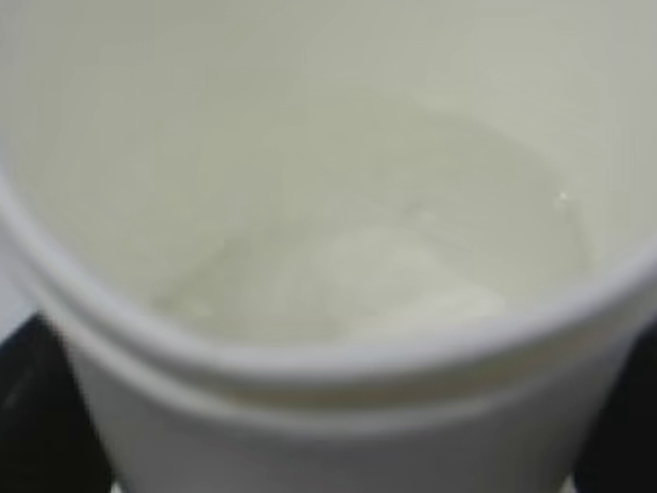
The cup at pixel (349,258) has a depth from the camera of 14.4 cm.
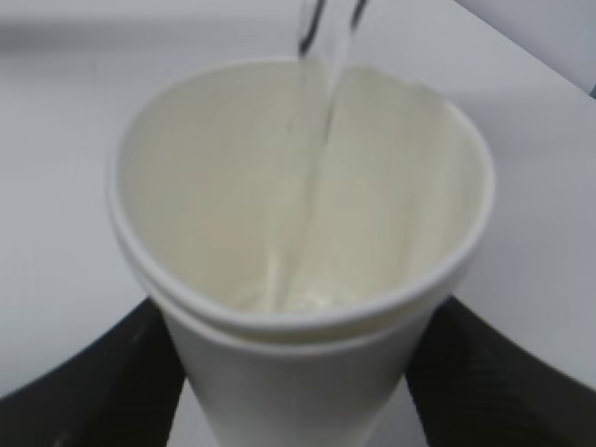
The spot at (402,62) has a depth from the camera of 44.2 cm.
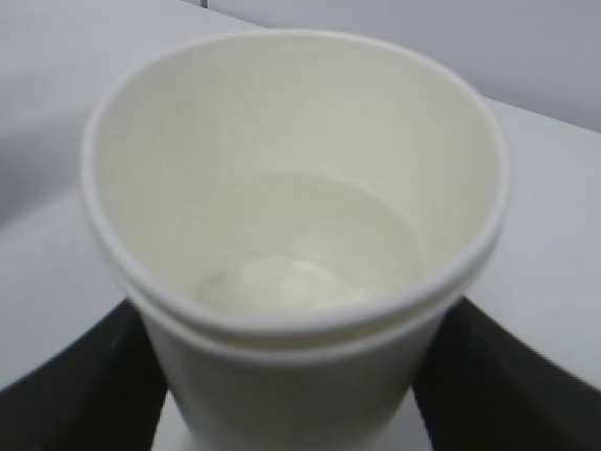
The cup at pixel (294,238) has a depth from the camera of 13.7 cm.
